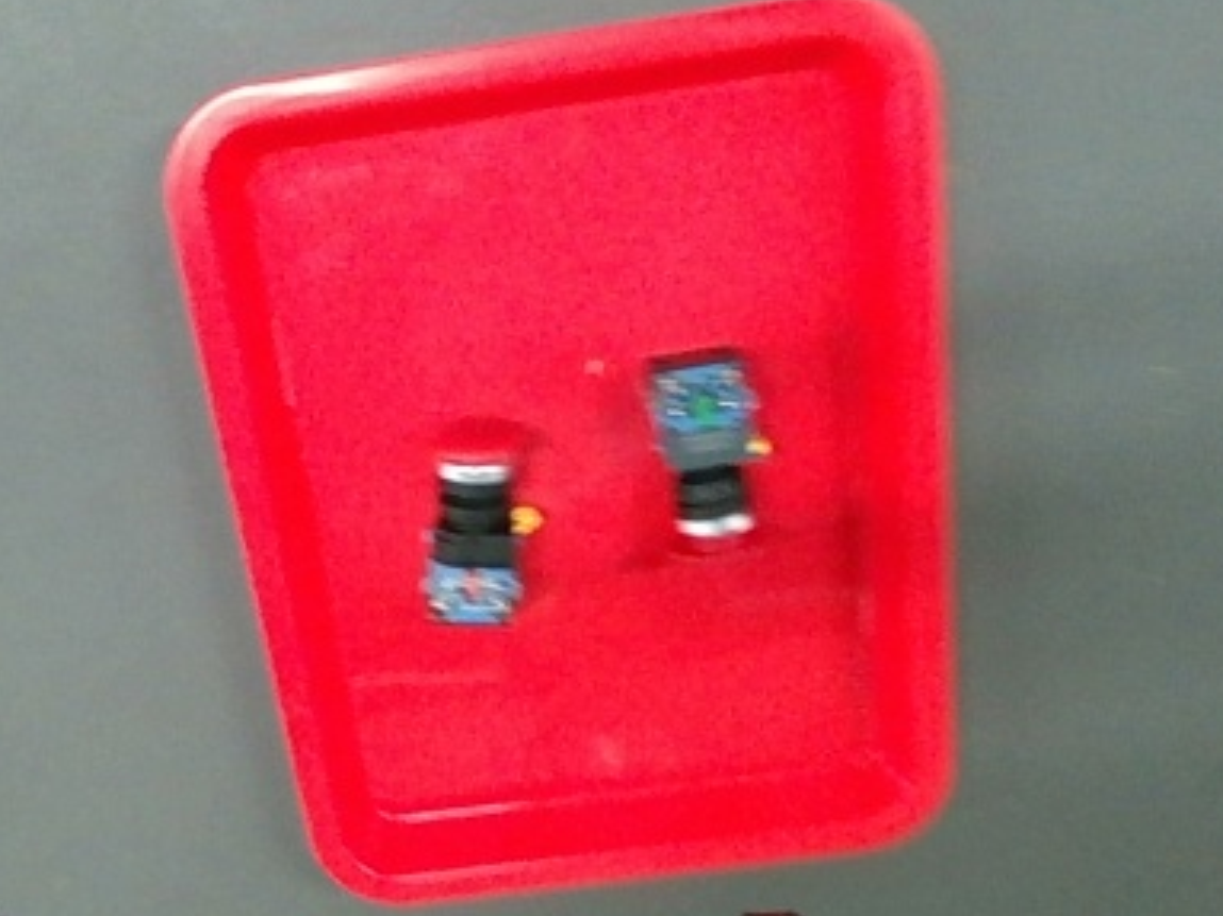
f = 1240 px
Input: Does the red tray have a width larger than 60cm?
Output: no
